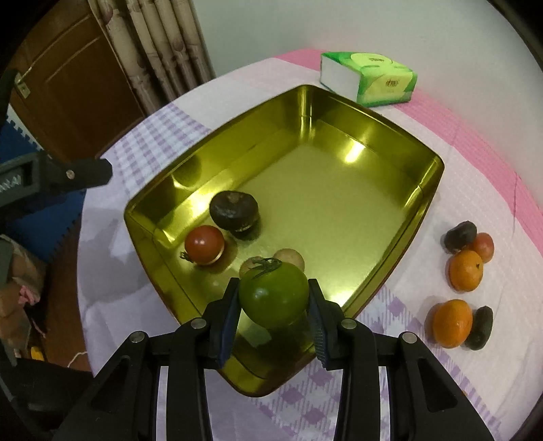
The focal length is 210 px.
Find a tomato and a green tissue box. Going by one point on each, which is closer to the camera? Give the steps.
Tomato: at (274, 290), depth ≈ 9.3 cm
Green tissue box: at (370, 80), depth ≈ 19.7 cm
Depths: 9.3 < 19.7
Closer to the camera: tomato
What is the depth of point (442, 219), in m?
0.162
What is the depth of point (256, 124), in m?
0.190
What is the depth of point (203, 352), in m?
0.065
